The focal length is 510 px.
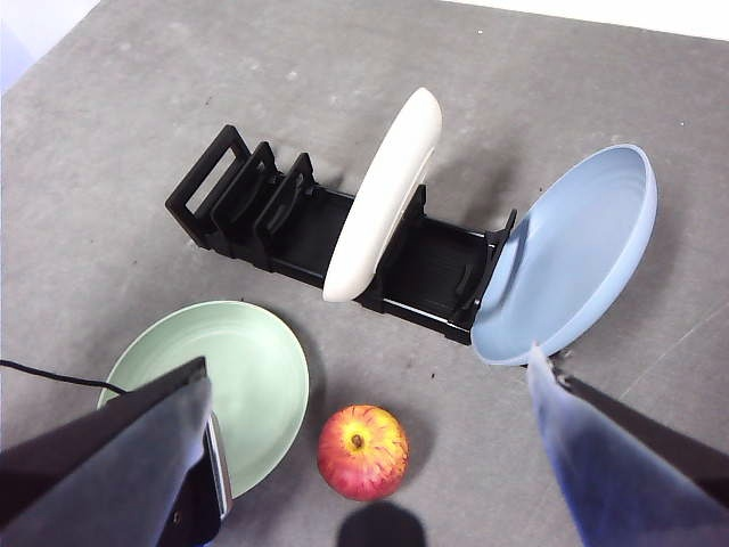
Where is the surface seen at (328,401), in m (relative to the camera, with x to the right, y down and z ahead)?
(-0.042, 0.121, 0.477)

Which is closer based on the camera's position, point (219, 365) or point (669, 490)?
point (669, 490)

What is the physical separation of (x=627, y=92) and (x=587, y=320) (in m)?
0.40

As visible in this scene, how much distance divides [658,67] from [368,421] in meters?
0.55

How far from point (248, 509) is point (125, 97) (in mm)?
597

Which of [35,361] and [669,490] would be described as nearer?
[669,490]

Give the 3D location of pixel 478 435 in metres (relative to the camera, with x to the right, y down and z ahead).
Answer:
(0.091, 0.141, 0.442)

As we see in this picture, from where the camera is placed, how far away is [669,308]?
473mm

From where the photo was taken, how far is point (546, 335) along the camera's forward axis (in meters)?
0.38

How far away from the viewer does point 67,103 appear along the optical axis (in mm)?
752

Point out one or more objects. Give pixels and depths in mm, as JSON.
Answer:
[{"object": "plate rack", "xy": [299, 233], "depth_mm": 570}, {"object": "cream-white plate", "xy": [383, 193], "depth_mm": 356}, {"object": "blue plate", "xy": [571, 254], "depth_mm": 418}]

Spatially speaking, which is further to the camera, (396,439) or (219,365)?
(219,365)

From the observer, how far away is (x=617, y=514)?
96 mm

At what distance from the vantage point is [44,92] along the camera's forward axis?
773mm

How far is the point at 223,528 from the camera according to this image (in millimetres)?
433

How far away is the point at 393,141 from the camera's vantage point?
356 millimetres

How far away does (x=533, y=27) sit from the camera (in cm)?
69.0

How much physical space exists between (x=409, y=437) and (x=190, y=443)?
35.6cm
